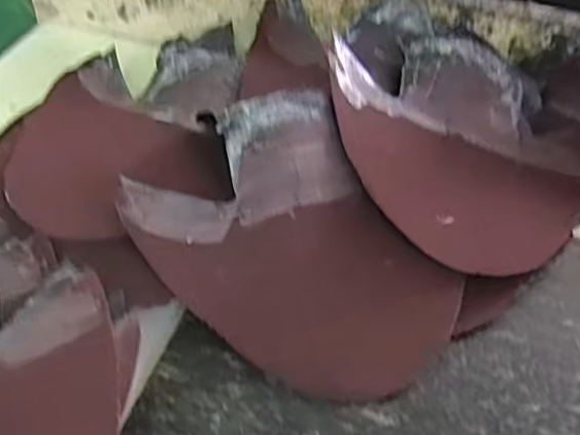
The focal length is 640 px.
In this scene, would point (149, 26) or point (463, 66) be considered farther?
point (149, 26)

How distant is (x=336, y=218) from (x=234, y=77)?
0.151 m

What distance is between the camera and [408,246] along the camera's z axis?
38.3 centimetres

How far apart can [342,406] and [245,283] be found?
0.287 feet

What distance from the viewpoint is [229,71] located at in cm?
48.2

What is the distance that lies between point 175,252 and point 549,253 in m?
0.235

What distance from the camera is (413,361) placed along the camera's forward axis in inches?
13.88

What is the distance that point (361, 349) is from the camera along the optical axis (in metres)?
0.355

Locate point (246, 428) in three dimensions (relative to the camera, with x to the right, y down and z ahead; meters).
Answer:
(-0.022, 0.107, 0.327)

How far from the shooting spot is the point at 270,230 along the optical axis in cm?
38.3

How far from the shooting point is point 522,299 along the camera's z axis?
38.7cm

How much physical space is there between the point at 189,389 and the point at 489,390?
0.533ft

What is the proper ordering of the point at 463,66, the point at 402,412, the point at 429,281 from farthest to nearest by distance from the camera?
the point at 463,66 > the point at 429,281 > the point at 402,412

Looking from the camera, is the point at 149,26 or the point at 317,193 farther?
the point at 149,26

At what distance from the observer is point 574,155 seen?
478 millimetres

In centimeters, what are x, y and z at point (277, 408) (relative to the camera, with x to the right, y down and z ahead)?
(-0.6, 10.0, 33.4)

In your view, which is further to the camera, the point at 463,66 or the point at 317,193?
the point at 463,66

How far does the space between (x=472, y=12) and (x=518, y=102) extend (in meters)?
0.079

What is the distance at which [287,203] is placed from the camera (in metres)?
0.390

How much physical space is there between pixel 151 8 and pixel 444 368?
40.5 cm

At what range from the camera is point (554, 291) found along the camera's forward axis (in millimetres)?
393

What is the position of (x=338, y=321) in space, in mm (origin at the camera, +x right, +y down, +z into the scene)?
(27, 59, 362)

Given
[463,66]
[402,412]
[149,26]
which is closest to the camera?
[402,412]
